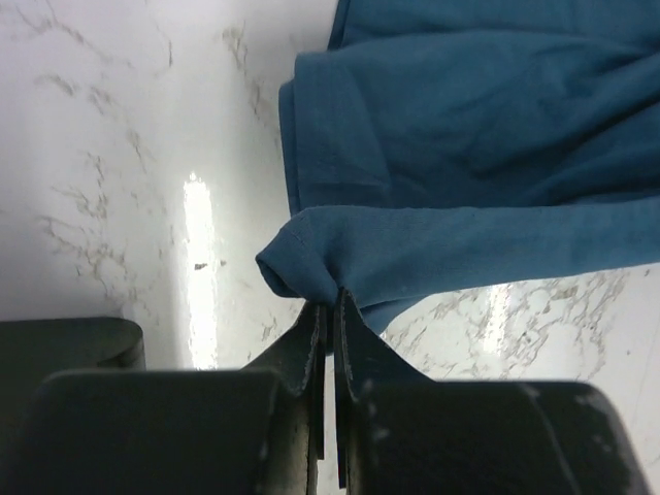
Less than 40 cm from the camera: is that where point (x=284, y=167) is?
Yes.
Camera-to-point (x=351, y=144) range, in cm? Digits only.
24.2
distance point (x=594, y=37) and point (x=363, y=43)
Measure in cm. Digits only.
15.4
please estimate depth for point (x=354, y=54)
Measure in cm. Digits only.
23.7
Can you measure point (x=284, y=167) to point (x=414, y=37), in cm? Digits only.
11.0
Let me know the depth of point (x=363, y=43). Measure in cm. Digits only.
24.1
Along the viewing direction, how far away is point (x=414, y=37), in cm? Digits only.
24.1
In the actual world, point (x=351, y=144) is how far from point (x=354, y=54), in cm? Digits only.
5.3
